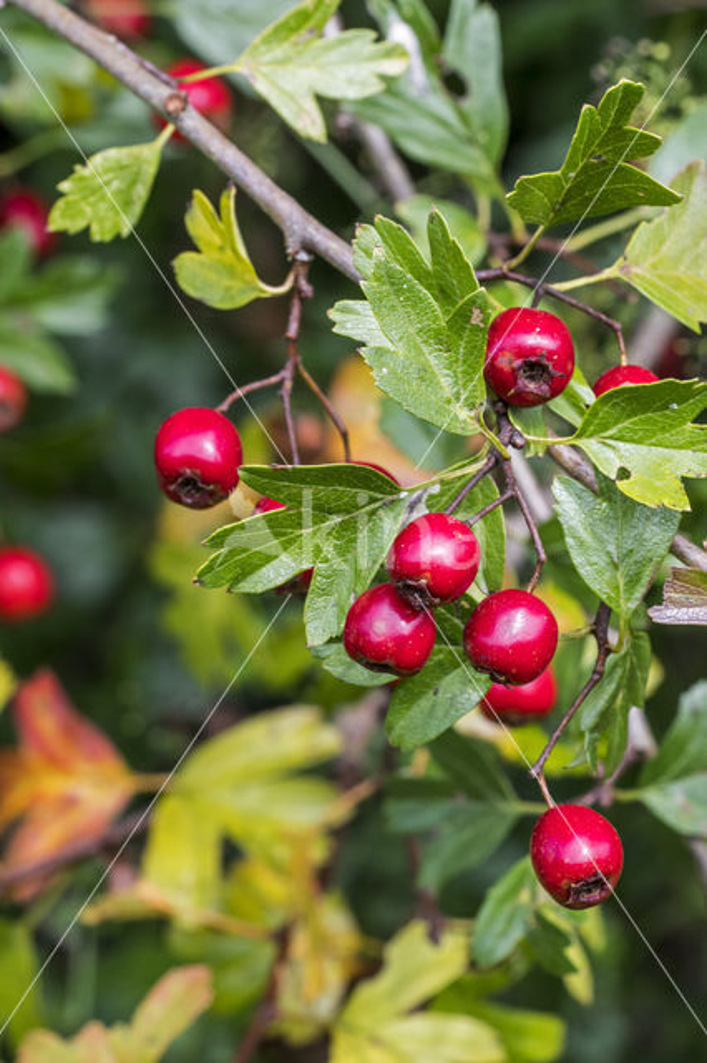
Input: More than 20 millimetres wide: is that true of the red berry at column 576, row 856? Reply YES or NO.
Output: NO
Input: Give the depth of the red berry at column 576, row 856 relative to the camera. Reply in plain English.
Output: The estimated depth of the red berry at column 576, row 856 from the camera is 172 millimetres.
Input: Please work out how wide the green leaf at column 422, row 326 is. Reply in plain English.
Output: Edge to edge, the green leaf at column 422, row 326 spans 17 millimetres.
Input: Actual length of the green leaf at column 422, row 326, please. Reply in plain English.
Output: The estimate for the length of the green leaf at column 422, row 326 is 23 millimetres.
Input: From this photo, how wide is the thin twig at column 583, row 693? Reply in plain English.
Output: The thin twig at column 583, row 693 is approximately 1 millimetre in width.
